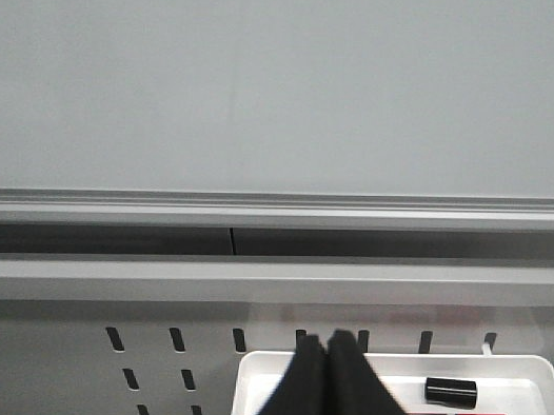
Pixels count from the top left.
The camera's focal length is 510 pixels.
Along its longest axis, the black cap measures 3.3 centimeters.
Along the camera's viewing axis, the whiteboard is 22.4 centimeters out.
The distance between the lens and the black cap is 33.6 centimeters.
